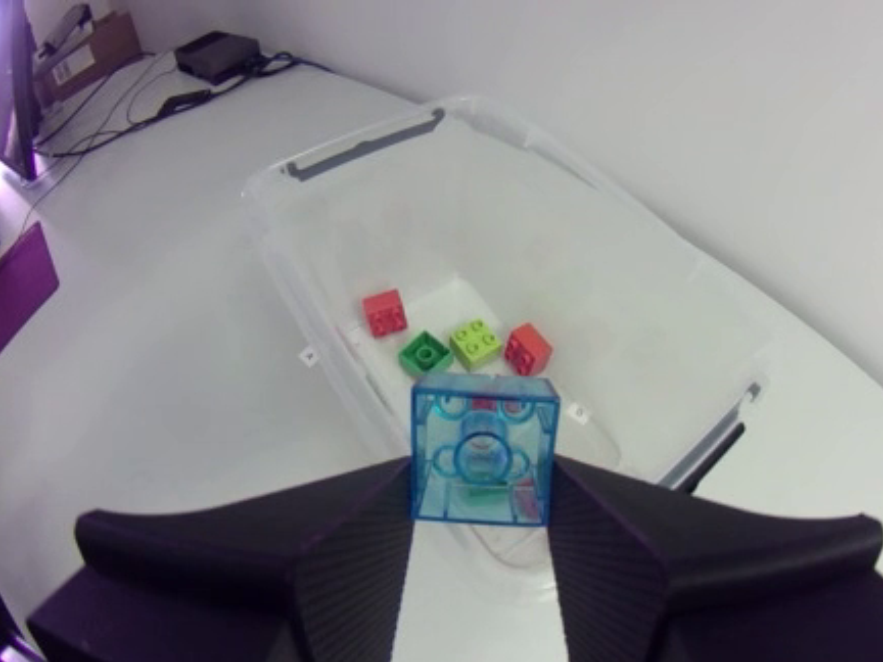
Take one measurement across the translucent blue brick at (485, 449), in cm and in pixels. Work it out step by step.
Actual size ≈ 3.1 cm
Edge pixels: (412, 446), (555, 453)
Apparent size = √((555 - 412)² + (453 - 446)²) = 143 px
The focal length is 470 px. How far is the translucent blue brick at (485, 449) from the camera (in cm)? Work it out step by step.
Distance = focal length × actual size / apparent size = 470 × 3.1 / 143 = 10.2 cm
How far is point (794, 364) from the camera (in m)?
0.408
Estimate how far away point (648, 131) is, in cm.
44.6
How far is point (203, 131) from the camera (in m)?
0.592
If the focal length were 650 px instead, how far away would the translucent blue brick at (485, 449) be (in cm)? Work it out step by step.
Distance = focal length × actual size / apparent size = 650 × 3.1 / 143 = 14.1 cm
